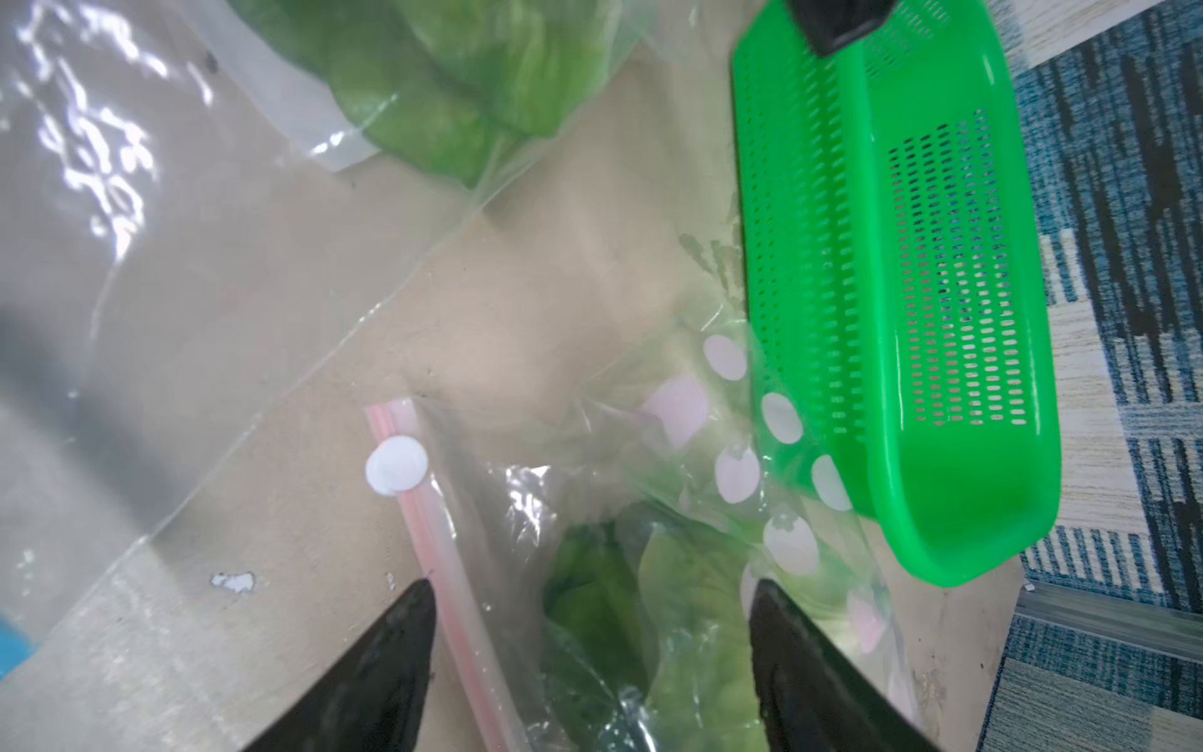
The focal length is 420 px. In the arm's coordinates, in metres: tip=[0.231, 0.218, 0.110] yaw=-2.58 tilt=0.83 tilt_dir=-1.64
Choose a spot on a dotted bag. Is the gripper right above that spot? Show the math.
Dotted bag: at (735, 468)
Spot straight below the gripper: (466, 535)
Error right in the picture ≈ 0.100 m
Error up in the picture ≈ 0.027 m
Picture right, in the arm's axes = (cos(yaw), sin(yaw)) = (cos(-2.58), sin(-2.58)) = (-0.846, -0.533)
Picture up, in the arm's axes = (-sin(yaw), cos(yaw)) = (0.533, -0.846)
Move = error right × picture right + error up × picture up = 0.100 × (-0.846, -0.533) + 0.027 × (0.533, -0.846) = (-0.070, -0.076) m
Target = tip + move = (0.231, 0.218) + (-0.070, -0.076) = (0.161, 0.142) m
Length of the move = √((-0.070)² + (-0.076)²) = 0.103 m
Lined up (within 0.02 m)? 0.103 ≥ 0.02, so no
